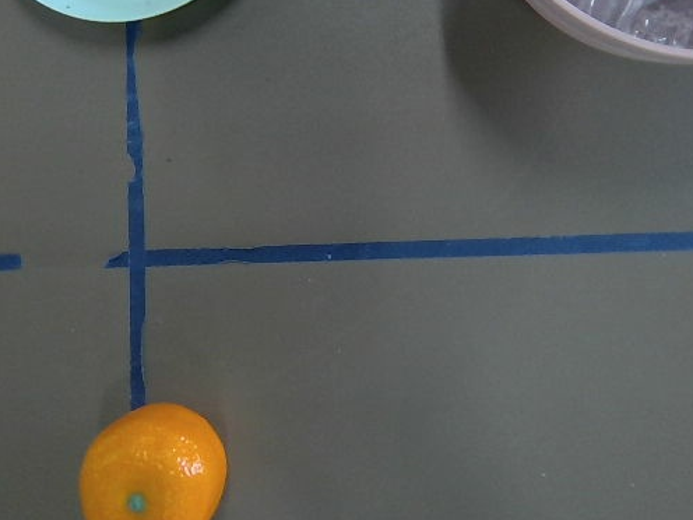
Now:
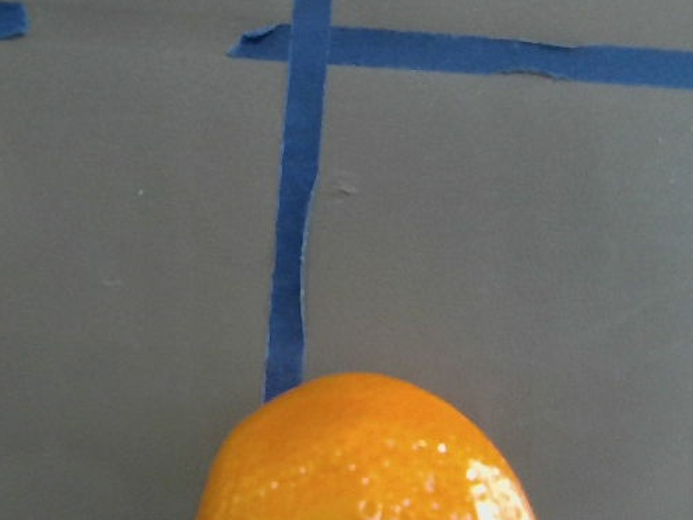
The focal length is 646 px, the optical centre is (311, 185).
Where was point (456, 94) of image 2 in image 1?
[201, 274]
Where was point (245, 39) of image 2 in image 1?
[110, 260]
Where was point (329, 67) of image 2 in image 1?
[146, 268]
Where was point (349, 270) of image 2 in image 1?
[162, 357]
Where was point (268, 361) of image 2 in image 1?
[131, 400]
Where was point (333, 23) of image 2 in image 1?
[146, 248]
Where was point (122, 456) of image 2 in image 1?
[73, 446]
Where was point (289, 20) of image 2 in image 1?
[127, 249]
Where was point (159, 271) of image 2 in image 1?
[82, 364]
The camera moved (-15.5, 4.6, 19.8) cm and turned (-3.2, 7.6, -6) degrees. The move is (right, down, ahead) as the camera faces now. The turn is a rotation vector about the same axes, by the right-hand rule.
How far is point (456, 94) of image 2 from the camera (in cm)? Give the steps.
In image 1: (201, 274)
Lens distortion: small
Corrected for the turn = (201, 274) rotated by (3.2, -7.6, 6) degrees = (104, 223)
Shift in x = 104 - 456 = -352 px
Pixels from centre = 104 - 311 = -207 px
Depth = (focal length × move right - pixels from centre × move ahead) / shift = (646 × (-15.5) - (-207) × 19.8) / (-352) = (-10013 - (-4098.6)) / (-352) = -5914.4 / (-352) = 16.8 cm
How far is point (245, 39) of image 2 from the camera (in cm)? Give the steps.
In image 1: (110, 260)
Lens distortion: small
Corrected for the turn = (110, 260) rotated by (3.2, -7.6, 6) degrees = (7, 200)
Shift in x = 7 - 245 = -238 px
Pixels from centre = 7 - 311 = -304 px
Depth = (focal length × move right - pixels from centre × move ahead) / shift = (646 × (-15.5) - (-304) × 19.8) / (-238) = (-10013 - (-6019.2)) / (-238) = -3993.8 / (-238) = 16.8 cm
